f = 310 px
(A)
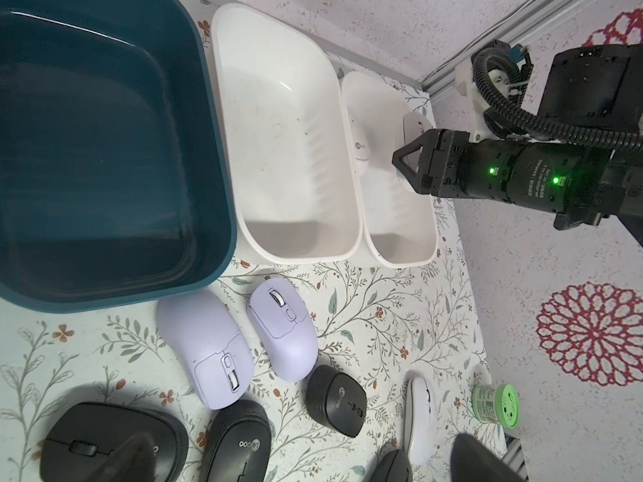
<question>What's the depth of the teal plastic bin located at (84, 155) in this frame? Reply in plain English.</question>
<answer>The camera sees the teal plastic bin located at (84, 155) at a depth of 10.5 in.</answer>
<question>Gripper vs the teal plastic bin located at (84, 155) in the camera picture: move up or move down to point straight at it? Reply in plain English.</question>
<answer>For pointing at the teal plastic bin located at (84, 155), the required shift in the wrist image is up.</answer>
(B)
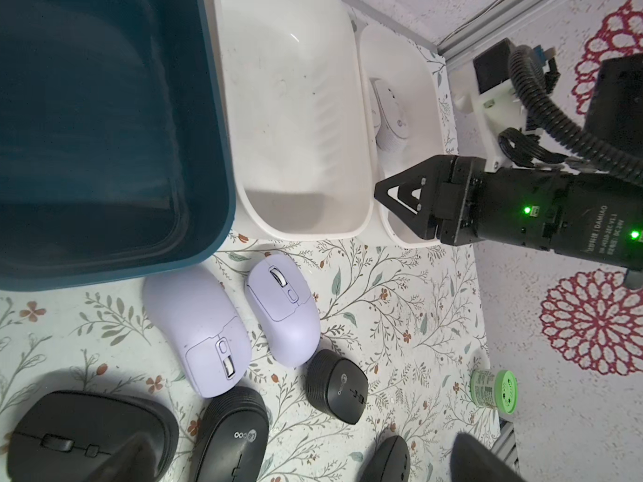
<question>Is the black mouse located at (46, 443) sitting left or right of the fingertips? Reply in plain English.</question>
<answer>The black mouse located at (46, 443) is positioned to the gripper's left.</answer>
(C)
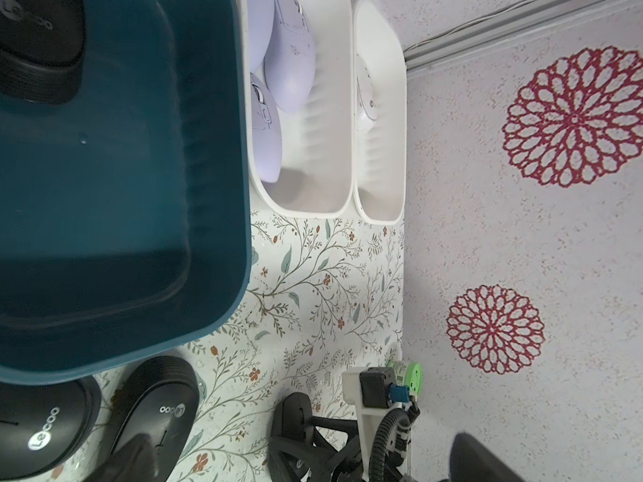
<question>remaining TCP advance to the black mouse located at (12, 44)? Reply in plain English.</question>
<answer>Projected onto the approach axis, the distance from the fingertips to the black mouse located at (12, 44) comes to 4.8 in.</answer>
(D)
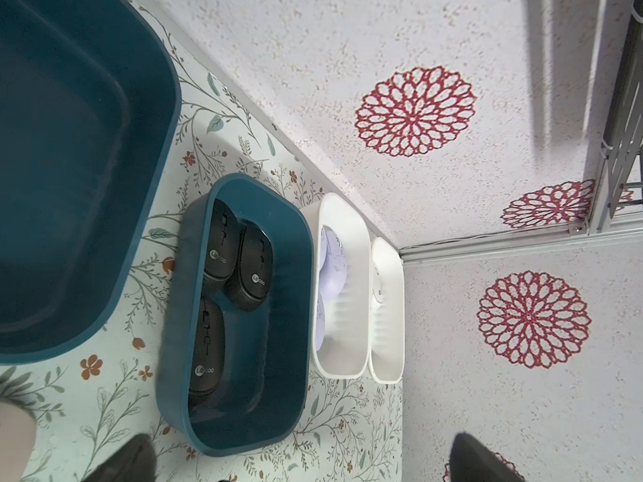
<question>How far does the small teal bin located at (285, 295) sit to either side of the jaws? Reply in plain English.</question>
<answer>The left/right gap between the gripper fingers and the small teal bin located at (285, 295) measures 1.1 in left.</answer>
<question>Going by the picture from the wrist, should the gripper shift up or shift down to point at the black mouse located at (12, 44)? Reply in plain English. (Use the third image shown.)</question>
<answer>Seen from the hand camera, aiming at the black mouse located at (12, 44) calls for a shift up.</answer>
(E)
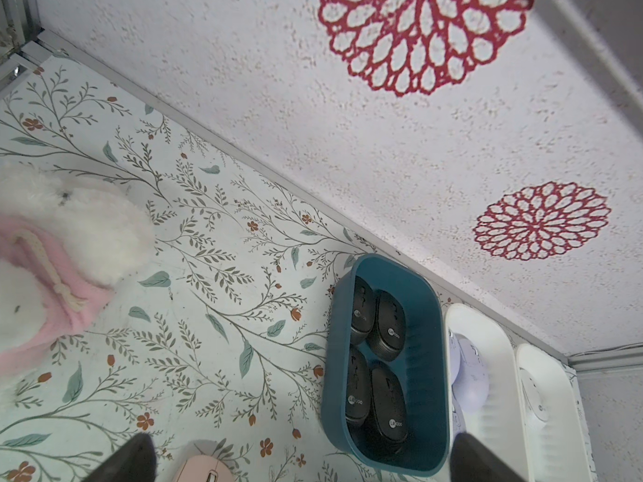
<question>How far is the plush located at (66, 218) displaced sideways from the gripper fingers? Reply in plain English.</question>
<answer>The lateral shift required before the jaws line up with the plush located at (66, 218) is 6.9 in left.</answer>
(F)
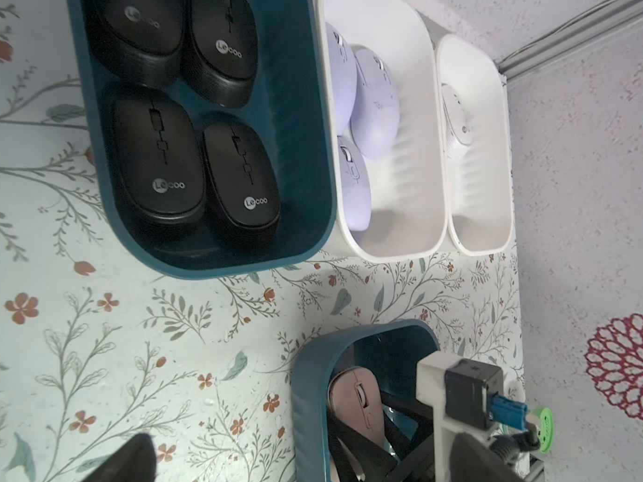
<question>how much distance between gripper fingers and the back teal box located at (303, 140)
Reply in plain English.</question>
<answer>The back teal box located at (303, 140) sits 9.1 in from the gripper's fingertips.</answer>
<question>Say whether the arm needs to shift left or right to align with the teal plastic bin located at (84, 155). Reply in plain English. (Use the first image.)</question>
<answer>The teal plastic bin located at (84, 155) is positioned to the gripper's left.</answer>
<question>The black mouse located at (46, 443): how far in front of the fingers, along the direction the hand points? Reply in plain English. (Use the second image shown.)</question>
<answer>Projected onto the approach axis, the distance from the fingertips to the black mouse located at (46, 443) comes to 2.4 in.</answer>
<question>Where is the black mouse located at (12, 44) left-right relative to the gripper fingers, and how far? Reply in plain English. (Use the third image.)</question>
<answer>Taken left-right from the claw, the black mouse located at (12, 44) is located 5.7 in left.</answer>
